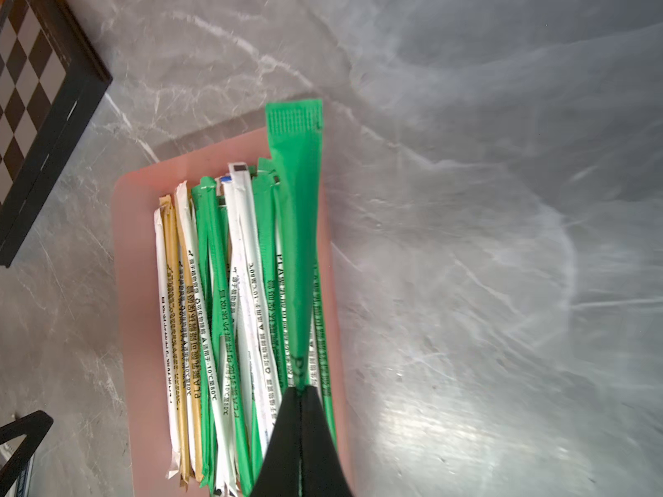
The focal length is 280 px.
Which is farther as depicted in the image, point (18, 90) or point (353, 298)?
point (18, 90)

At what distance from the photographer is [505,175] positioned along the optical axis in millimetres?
168

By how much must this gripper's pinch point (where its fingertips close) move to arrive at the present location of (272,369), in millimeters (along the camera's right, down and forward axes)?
(-34, 32, 103)

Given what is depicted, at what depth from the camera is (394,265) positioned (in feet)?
0.617

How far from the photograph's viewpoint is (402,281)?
18.7cm

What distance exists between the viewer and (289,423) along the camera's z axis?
2.97 inches

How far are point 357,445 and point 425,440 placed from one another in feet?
0.150

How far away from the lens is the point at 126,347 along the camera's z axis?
0.727ft

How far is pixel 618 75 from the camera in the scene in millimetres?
153

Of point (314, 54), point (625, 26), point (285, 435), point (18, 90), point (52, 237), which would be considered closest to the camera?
point (285, 435)

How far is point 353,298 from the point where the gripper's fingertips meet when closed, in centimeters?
10.6

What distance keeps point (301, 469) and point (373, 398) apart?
143mm

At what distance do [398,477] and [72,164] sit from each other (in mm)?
438

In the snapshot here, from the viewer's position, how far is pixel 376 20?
7.38 inches

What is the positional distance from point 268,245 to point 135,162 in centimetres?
18.5

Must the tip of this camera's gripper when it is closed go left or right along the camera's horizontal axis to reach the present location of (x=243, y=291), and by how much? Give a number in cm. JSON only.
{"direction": "left", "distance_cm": 5.6}

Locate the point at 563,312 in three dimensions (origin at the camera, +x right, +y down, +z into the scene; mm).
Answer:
(121, 31, 162)

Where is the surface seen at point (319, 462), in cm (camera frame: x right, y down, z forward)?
(-0.3, 4.6, 6.5)

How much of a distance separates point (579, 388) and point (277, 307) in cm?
17.7

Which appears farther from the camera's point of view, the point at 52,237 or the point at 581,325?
the point at 52,237

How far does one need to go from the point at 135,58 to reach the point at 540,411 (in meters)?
0.420

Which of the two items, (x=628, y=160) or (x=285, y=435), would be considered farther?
(x=628, y=160)

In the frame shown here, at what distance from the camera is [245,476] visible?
20.6cm

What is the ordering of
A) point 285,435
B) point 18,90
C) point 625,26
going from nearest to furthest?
point 285,435
point 625,26
point 18,90

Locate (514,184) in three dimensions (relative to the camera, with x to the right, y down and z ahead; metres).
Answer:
(0.100, -0.033, 0.167)

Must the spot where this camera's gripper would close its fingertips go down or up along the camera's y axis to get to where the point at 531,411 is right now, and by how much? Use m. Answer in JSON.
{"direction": "down", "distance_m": 0.035}

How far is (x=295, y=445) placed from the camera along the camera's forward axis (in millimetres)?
69
